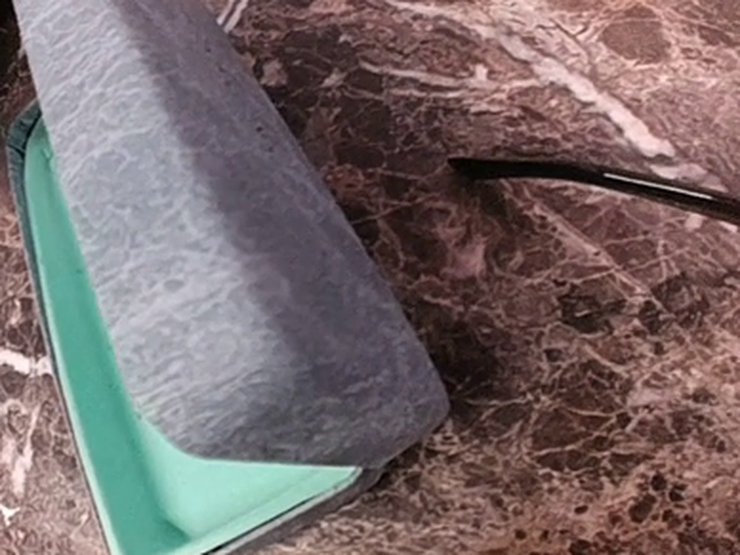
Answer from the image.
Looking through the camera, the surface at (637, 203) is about 129 mm away.
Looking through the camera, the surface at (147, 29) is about 80 mm away.
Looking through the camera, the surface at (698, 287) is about 120 mm away.
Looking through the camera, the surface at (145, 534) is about 134 mm away.
